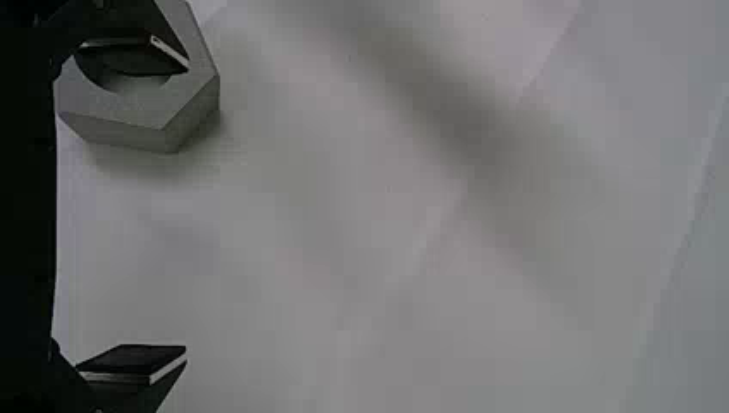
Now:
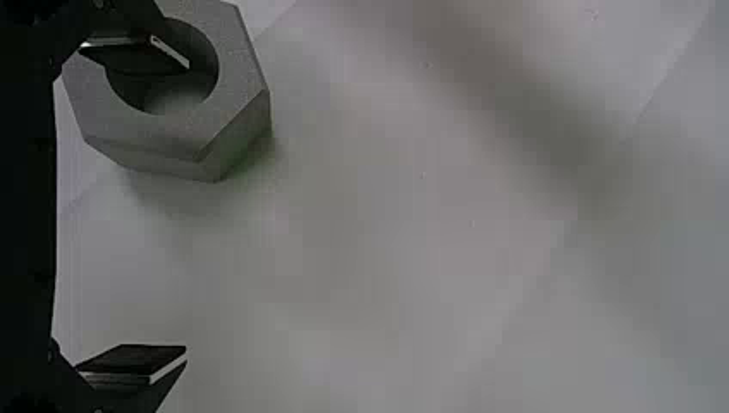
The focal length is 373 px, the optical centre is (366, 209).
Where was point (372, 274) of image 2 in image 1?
[310, 228]
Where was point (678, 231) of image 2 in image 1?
[547, 189]
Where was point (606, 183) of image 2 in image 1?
[495, 152]
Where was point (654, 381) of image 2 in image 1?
[527, 300]
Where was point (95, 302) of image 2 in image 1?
[69, 259]
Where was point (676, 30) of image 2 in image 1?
[549, 30]
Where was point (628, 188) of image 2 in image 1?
[511, 156]
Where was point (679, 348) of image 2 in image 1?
[546, 276]
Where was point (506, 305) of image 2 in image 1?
[418, 249]
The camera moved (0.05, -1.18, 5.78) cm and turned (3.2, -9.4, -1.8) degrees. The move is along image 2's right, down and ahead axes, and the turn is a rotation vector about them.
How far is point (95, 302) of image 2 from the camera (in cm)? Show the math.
In image 1: (69, 259)
Lens distortion: small
Without the rotation = (69, 259) rotated by (-3.2, 9.4, 1.8) degrees = (155, 266)
Shift in x = 155 - 95 = 60 px
Pixels from centre = 155 - 366 = -211 px
Depth = (focal length * move right - pixels from centre * move ahead) / shift = (373 * 0.05 - (-211) * 5.78) / 60 = (18.65 - (-1219.58)) / 60 = 1238.23 / 60 = 20.6 cm
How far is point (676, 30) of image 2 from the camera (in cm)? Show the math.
In image 1: (549, 30)
Lens distortion: small
Without the rotation = (549, 30) rotated by (-3.2, 9.4, 1.8) degrees = (632, 45)
Shift in x = 632 - 676 = -44 px
Pixels from centre = 632 - 366 = 266 px
Depth = (focal length * move right - pixels from centre * move ahead) / shift = (373 * 0.05 - 266 * 5.78) / (-44) = (18.65 - 1537.48) / (-44) = -1518.83 / (-44) = 34.5 cm
